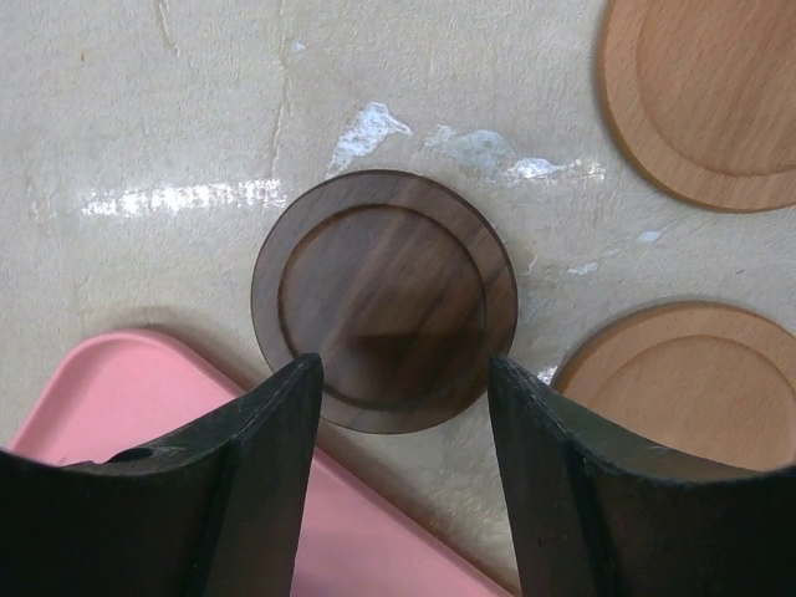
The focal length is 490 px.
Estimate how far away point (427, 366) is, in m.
0.166
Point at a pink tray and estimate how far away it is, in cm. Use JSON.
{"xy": [126, 388], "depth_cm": 18.3}
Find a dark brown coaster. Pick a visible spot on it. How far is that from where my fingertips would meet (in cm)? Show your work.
Where the fingertips would meet: pixel (403, 365), depth ~ 14.9 cm
Dark brown coaster: pixel (382, 276), depth ~ 16.1 cm
Forward = object depth - fingertip depth = 16.1 - 14.9 = 1.2 cm
Right of the fingertips ~ -0.7 cm
Down from the fingertips ~ -2.8 cm
Total distance = sqrt(forward**2 + right**2 + down**2) = sqrt(1.2**2 + (-0.7)**2 + (-2.8)**2) = 3.1 cm
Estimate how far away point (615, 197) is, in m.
0.154
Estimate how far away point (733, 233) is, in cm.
15.3
